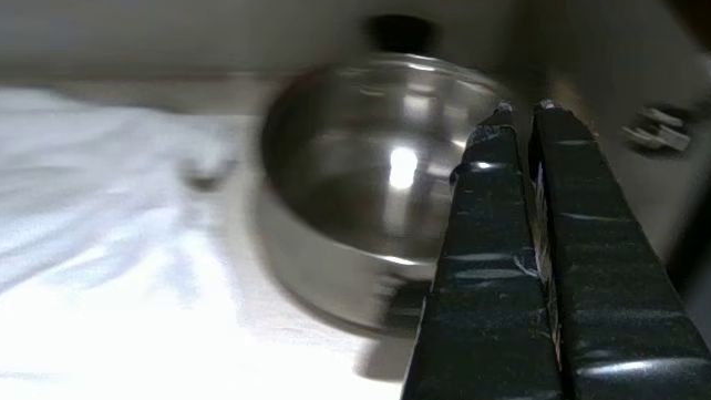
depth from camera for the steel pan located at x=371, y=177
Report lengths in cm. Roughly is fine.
From where the picture was taken, the steel pan located at x=371, y=177 is about 67 cm away.
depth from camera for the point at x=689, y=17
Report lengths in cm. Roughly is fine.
From where the picture was taken, the point at x=689, y=17 is about 43 cm away.
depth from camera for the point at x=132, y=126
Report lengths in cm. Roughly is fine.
From where the picture was taken, the point at x=132, y=126 is about 68 cm away.
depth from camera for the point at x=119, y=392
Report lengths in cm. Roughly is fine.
From where the picture was taken, the point at x=119, y=392 is about 53 cm away.
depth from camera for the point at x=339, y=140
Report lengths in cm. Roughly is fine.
From where the picture was taken, the point at x=339, y=140 is about 67 cm away.
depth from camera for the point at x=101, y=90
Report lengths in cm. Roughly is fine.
From where the picture was taken, the point at x=101, y=90 is about 72 cm away.
